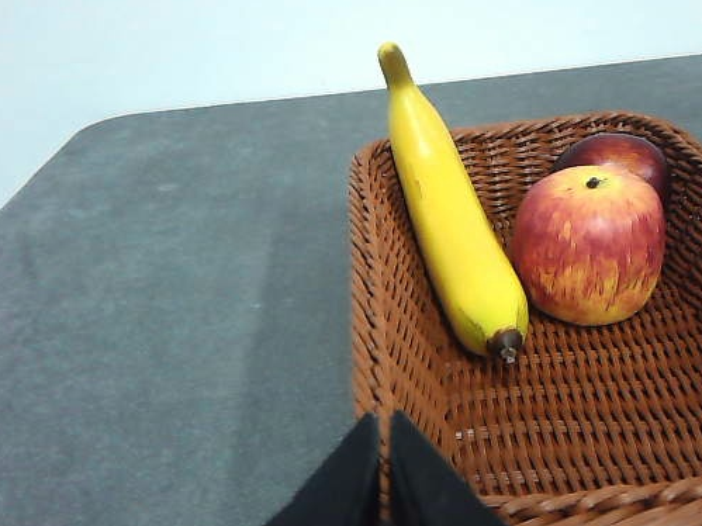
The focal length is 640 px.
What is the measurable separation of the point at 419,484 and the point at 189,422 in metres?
0.230

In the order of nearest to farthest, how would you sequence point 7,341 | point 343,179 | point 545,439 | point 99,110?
point 545,439
point 7,341
point 343,179
point 99,110

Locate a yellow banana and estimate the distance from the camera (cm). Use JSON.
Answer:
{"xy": [452, 215], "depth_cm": 32.4}

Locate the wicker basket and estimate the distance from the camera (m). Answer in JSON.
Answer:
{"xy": [584, 501], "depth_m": 0.172}

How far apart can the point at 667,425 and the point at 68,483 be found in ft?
0.823

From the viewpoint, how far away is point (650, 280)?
28.7 cm

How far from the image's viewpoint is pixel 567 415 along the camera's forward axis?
0.262 m

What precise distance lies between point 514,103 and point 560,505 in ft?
1.689

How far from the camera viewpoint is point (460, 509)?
0.274 ft

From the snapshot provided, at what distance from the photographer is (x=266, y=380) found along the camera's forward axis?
31.9cm

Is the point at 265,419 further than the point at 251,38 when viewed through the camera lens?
No

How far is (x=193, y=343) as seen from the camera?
0.351 metres

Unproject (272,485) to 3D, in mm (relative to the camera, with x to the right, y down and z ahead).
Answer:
(-32, 92, 263)

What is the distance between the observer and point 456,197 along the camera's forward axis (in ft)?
1.101

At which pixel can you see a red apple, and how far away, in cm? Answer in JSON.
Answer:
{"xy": [587, 242], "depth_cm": 27.5}

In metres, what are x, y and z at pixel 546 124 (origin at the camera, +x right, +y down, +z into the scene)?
(0.121, -0.086, 0.392)

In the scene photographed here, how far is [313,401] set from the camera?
0.302 metres

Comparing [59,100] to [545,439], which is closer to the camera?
[545,439]

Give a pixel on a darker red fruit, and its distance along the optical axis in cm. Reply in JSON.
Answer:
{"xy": [618, 155], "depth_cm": 32.5}

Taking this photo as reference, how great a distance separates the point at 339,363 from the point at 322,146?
1.002ft

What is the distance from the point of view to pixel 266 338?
34.9 cm
